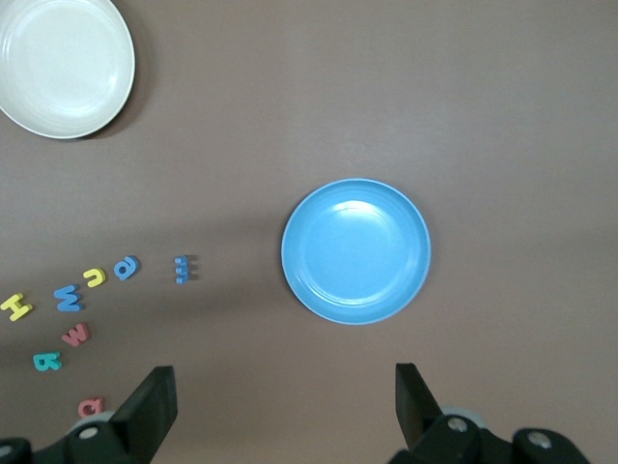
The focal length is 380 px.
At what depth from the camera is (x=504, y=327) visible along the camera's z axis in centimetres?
52.9

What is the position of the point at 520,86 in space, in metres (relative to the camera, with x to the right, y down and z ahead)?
(0.276, -0.193, 0.487)

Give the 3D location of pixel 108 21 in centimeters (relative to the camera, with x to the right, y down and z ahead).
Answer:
(-25.9, -27.1, 47.4)

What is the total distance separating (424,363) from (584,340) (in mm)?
231

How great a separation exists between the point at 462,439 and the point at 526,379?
0.54m

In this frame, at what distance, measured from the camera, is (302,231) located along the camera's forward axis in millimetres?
509

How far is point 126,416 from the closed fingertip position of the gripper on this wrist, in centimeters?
6.8

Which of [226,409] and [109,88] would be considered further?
[226,409]

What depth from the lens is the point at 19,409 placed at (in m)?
0.56

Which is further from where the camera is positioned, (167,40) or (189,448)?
(189,448)

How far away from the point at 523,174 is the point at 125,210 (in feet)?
1.80

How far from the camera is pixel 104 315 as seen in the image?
53.6 centimetres

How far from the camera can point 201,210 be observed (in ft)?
1.69

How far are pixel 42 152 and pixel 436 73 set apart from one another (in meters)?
0.54

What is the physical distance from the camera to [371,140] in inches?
19.69

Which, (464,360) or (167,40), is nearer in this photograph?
(167,40)

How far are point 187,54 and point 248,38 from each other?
0.08m

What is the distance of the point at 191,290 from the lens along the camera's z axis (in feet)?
1.74

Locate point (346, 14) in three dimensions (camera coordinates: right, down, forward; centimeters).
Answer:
(4.5, -28.1, 47.7)

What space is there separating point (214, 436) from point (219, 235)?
0.31 metres

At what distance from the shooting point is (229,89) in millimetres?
492

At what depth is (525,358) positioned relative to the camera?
53.5cm

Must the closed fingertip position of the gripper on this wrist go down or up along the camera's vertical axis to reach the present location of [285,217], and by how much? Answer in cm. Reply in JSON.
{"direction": "up", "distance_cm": 8.2}

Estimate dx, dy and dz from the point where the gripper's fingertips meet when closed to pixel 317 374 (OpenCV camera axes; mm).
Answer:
(20, 145, 379)

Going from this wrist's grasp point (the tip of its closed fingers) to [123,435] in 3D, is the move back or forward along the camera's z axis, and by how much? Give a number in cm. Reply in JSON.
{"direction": "back", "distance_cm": 5.3}
